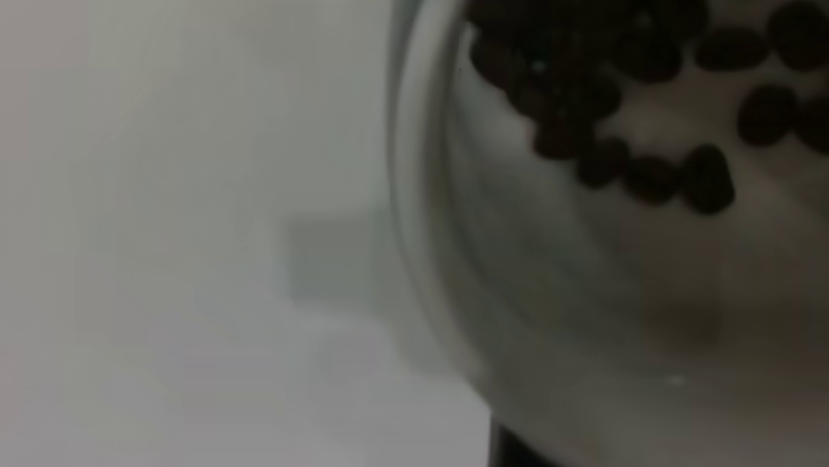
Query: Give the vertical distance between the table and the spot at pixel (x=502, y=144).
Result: 0.0 cm
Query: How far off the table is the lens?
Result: 15.9 cm
